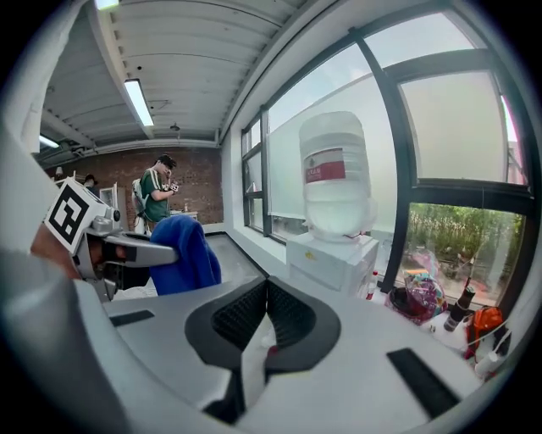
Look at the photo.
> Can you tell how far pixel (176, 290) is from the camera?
about 5.8 inches
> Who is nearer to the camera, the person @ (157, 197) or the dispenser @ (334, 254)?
the dispenser
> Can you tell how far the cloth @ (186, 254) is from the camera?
about 6.0 inches
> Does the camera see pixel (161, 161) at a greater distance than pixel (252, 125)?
no
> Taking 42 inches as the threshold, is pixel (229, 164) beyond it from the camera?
yes
